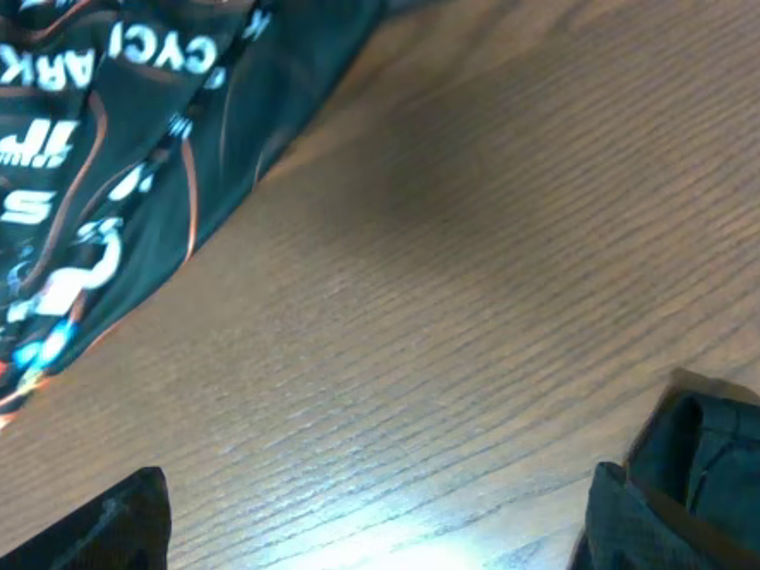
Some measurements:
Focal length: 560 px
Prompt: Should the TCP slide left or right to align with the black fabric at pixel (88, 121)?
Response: left

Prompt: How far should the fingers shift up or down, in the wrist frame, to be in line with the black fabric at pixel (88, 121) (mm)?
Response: up: 47 mm

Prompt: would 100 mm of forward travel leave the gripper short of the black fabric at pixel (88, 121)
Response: yes

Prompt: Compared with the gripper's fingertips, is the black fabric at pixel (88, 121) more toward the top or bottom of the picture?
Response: top

